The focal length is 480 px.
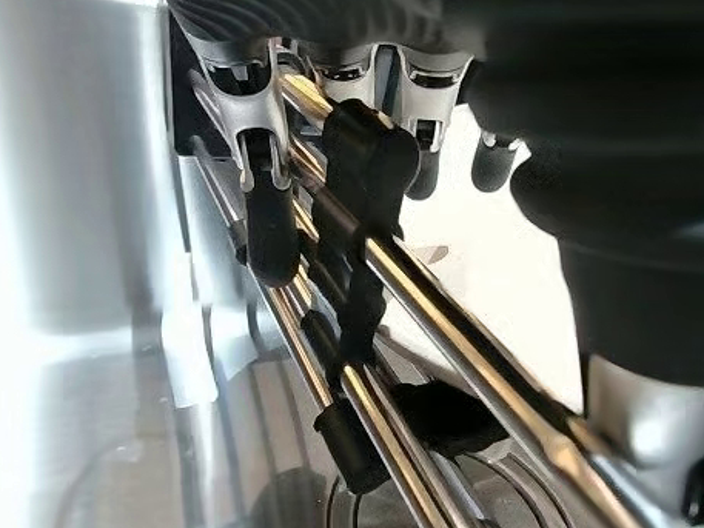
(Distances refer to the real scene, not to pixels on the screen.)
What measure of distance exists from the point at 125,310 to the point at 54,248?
67mm

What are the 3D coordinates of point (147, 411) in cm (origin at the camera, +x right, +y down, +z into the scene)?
(-14.2, 10.4, 34.0)

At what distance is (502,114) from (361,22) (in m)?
0.035

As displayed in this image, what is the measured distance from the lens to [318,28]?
8.9 cm

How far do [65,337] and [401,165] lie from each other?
14.03 inches

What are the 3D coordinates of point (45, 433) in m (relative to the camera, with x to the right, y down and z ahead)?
(-0.199, 0.111, 0.319)

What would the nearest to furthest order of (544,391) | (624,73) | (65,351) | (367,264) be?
(624,73)
(544,391)
(367,264)
(65,351)

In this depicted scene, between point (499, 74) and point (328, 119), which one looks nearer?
point (499, 74)

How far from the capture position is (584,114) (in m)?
0.055

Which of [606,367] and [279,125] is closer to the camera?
[606,367]

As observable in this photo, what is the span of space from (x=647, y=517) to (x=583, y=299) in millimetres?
30

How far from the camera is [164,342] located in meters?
0.389

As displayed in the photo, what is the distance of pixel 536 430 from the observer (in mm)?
71

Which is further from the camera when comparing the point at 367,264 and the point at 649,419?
the point at 367,264

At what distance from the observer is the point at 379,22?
0.276 ft

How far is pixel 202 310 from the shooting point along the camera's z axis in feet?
1.339

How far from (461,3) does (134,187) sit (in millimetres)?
331

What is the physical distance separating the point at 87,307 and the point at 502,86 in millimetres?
387

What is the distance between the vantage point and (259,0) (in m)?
0.086

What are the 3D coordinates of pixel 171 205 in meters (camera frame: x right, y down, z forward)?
(-0.130, -0.042, 0.361)

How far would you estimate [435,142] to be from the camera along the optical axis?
0.154m

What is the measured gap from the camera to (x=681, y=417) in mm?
60

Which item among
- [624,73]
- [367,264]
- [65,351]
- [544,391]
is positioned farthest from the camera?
[65,351]
